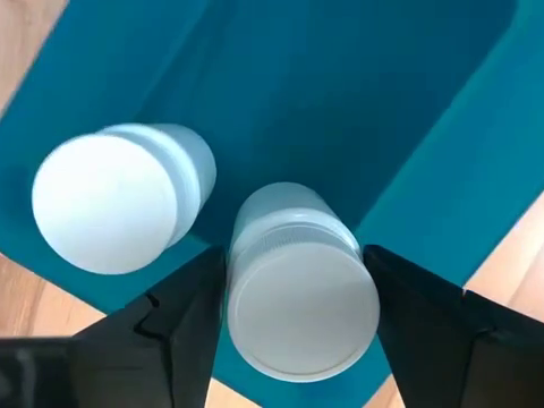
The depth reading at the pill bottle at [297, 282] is eight centimetres.
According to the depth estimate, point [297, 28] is fifteen centimetres from the camera.
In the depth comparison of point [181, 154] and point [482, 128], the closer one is point [181, 154].
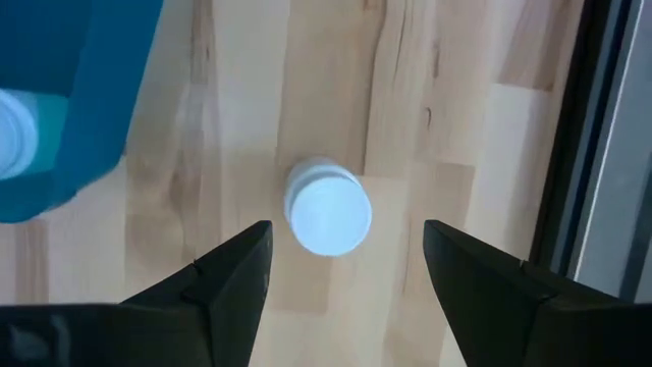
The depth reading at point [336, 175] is fourteen centimetres.
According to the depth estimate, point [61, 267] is twenty centimetres from the camera.
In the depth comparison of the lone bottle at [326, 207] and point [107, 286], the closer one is the lone bottle at [326, 207].
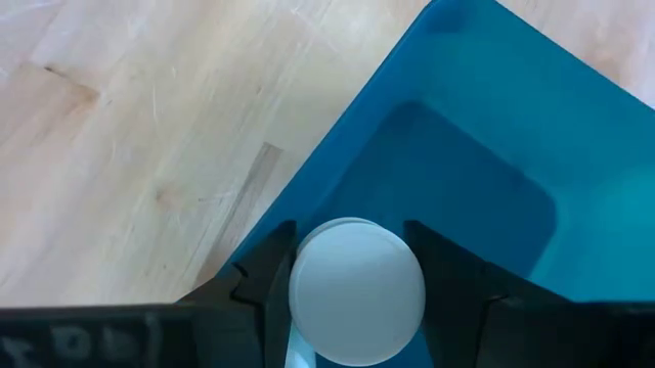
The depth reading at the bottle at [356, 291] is eight centimetres.
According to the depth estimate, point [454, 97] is seventeen centimetres from the camera.
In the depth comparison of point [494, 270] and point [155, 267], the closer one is point [494, 270].
